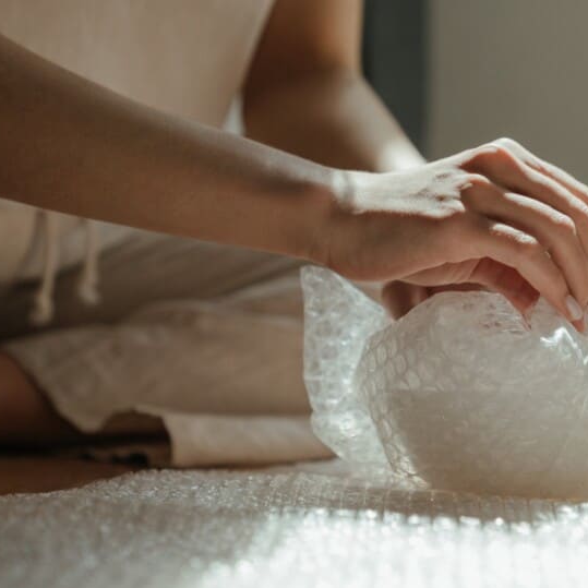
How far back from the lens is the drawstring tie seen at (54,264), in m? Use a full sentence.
The distance between the lens and the drawstring tie seen at (54,264) is 1.32m.
